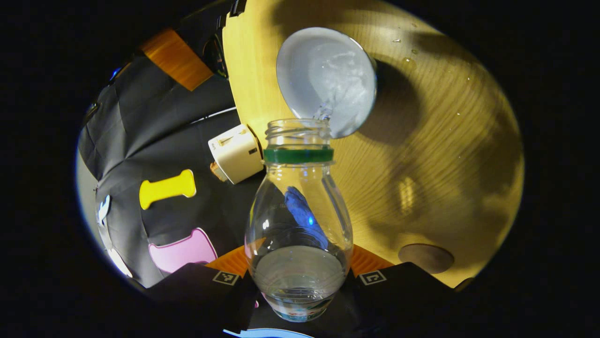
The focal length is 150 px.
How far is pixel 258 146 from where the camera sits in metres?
0.541

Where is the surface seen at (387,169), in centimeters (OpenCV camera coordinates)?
(8.8, -0.3, 14.1)

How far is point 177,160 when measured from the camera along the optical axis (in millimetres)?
578

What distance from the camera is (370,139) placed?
0.458ft

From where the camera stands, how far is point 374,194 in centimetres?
18.0

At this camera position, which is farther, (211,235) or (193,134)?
(193,134)

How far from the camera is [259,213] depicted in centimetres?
7.9

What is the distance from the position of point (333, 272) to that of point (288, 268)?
26 mm

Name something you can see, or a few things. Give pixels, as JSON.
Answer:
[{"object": "table", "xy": [436, 155]}, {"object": "water bottle", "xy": [298, 225]}, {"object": "teacup", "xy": [326, 80]}]

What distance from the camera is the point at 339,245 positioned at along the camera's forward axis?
78 mm

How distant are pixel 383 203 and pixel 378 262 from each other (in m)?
0.110

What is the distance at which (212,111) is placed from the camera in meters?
0.746

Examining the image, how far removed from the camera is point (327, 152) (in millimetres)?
83

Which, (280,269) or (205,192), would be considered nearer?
(280,269)

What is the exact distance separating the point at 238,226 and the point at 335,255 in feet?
1.511

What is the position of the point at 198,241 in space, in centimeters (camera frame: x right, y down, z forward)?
(-34.0, 25.8, 35.4)

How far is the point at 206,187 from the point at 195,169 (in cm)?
13.8

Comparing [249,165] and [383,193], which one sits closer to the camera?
[383,193]
